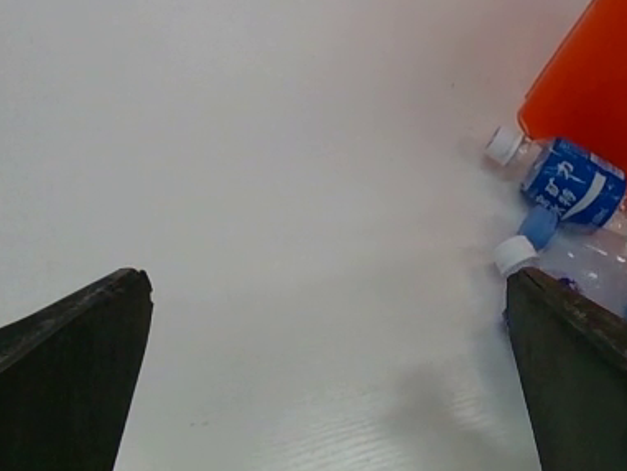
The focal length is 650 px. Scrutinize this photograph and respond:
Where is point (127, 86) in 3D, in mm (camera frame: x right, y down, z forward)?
(-145, -117, 506)

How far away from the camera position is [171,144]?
0.49 m

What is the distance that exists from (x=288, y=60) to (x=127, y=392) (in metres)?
0.46

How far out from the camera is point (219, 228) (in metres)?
0.47

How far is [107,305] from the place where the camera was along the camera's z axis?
130mm

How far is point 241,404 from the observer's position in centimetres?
41.1

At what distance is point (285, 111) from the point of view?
53.5cm

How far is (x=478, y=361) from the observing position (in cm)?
46.7

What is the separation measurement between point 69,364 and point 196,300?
0.33 m

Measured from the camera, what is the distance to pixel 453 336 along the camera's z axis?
472 millimetres

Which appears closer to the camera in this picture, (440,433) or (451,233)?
(440,433)

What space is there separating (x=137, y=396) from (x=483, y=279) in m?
0.27

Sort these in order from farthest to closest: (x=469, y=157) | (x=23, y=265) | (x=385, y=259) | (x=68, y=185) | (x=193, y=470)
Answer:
(x=469, y=157), (x=385, y=259), (x=68, y=185), (x=23, y=265), (x=193, y=470)

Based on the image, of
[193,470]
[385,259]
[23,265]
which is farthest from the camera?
[385,259]

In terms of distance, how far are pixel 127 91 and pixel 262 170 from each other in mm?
122

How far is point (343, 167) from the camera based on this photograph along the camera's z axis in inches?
20.53

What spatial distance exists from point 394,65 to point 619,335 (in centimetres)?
53.1

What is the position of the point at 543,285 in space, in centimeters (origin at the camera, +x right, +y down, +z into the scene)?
(4.6, 1.0, 12.6)

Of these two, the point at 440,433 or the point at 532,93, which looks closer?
the point at 440,433

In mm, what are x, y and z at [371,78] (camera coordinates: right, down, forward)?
(53, -144, 581)

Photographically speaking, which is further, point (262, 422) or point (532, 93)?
point (532, 93)

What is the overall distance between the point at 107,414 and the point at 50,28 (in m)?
0.46

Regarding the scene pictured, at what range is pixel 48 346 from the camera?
0.348 feet
